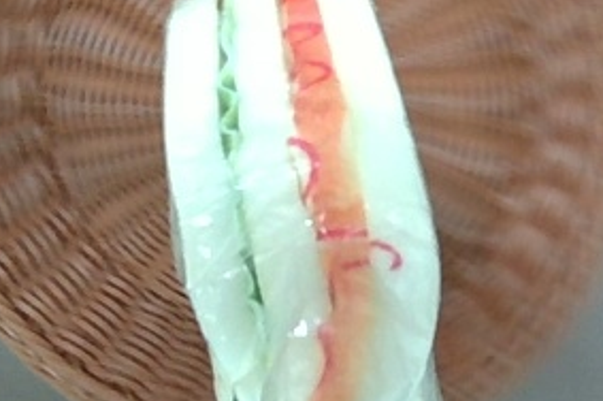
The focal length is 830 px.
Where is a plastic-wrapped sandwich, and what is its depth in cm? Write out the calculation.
Position in the image: (301, 212)
Edges: (203, 331), (436, 291)
Apparent span = √((436 - 203)² + (331 - 291)²) = 236 px
Real span ≈ 4.5 cm
Distance = focal length · real span / apparent span = 830 · 4.5 / 236 = 15.8 cm
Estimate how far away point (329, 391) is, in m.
0.140
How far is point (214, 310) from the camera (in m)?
0.160
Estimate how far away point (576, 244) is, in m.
0.322
